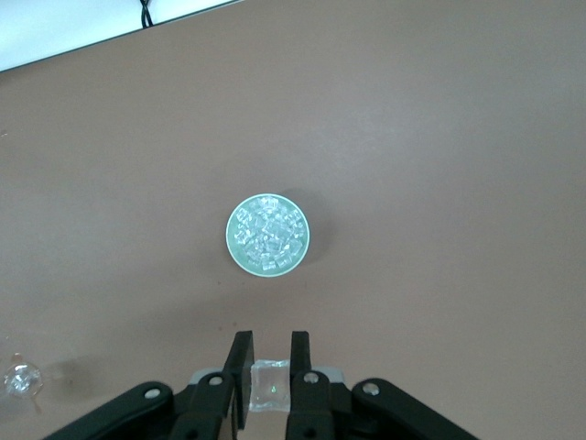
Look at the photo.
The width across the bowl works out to 137 millimeters.
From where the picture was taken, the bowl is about 583 millimeters away.
